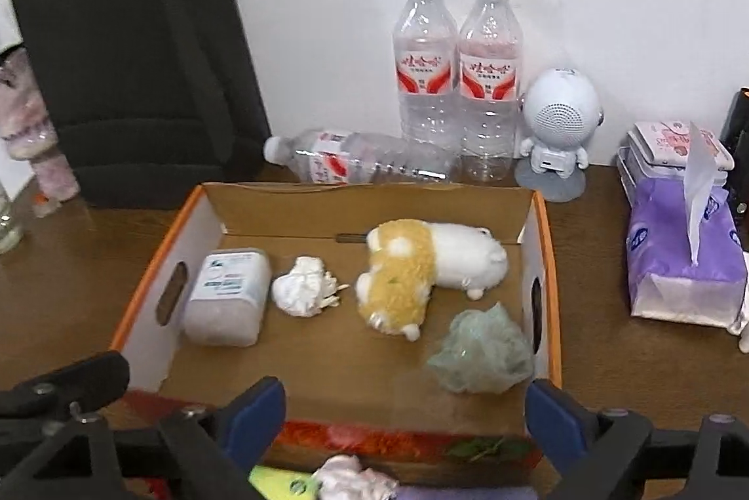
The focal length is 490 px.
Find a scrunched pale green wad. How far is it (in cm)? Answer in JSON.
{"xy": [481, 351], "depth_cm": 32.8}
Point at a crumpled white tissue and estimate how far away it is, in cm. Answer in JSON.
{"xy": [305, 287], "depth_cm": 40.2}
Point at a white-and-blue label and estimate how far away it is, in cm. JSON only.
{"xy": [225, 290], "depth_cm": 39.4}
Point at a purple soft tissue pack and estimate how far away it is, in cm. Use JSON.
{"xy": [681, 251], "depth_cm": 35.1}
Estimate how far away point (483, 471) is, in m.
0.32
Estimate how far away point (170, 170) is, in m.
0.50
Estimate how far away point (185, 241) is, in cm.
42.7
